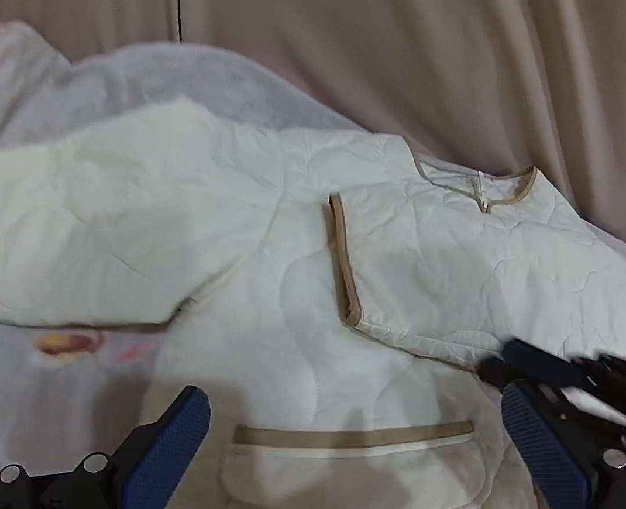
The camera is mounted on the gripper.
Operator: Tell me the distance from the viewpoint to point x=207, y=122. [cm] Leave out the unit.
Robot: 34.1
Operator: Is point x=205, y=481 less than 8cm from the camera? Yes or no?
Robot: No
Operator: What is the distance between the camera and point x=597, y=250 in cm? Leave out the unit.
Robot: 34.2
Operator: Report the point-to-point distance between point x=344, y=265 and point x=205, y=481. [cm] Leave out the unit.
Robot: 17.8
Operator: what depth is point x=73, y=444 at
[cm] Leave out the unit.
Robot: 15.1
